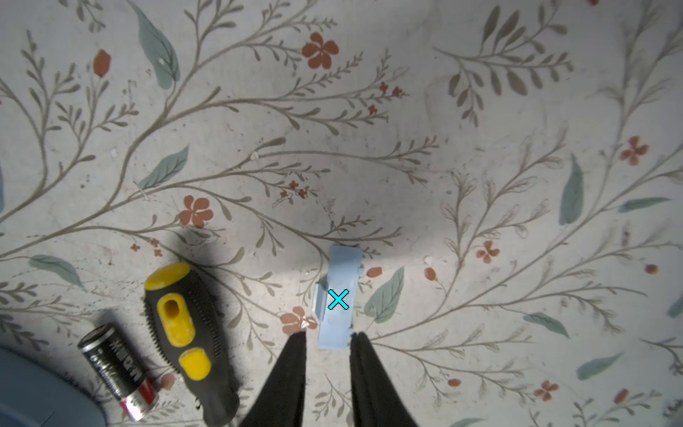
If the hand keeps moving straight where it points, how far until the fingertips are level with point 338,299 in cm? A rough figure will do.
About 3 cm.
